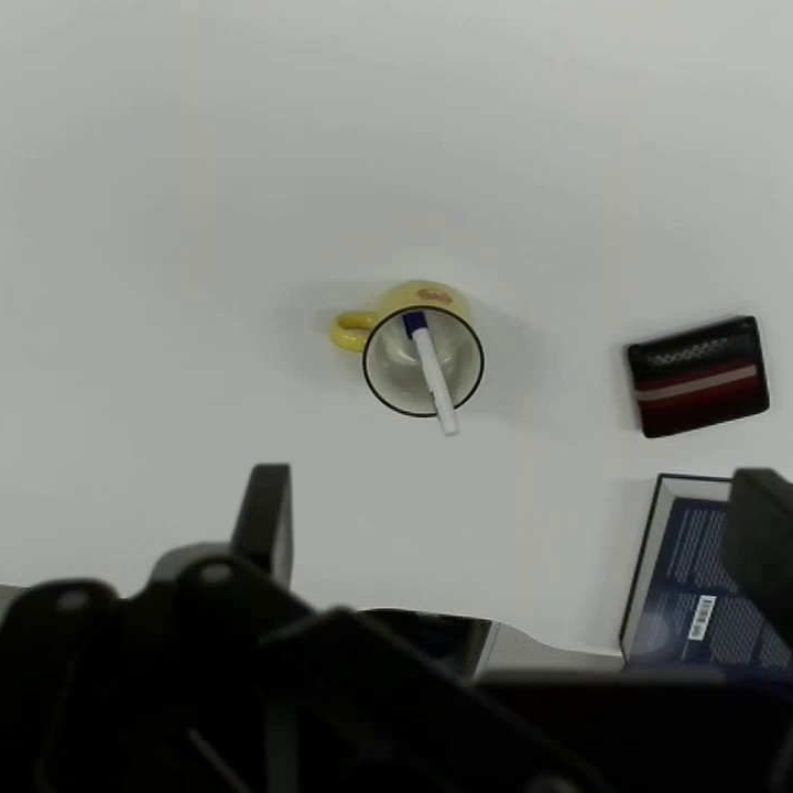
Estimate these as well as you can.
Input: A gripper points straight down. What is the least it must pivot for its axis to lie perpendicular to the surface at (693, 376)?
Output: 10 deg
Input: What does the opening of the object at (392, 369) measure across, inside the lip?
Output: 89 millimetres
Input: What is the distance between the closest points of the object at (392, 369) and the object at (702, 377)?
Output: 131 millimetres
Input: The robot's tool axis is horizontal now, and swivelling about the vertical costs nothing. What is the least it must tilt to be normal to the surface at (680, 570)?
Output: 88 deg
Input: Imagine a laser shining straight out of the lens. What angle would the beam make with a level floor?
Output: 63 deg
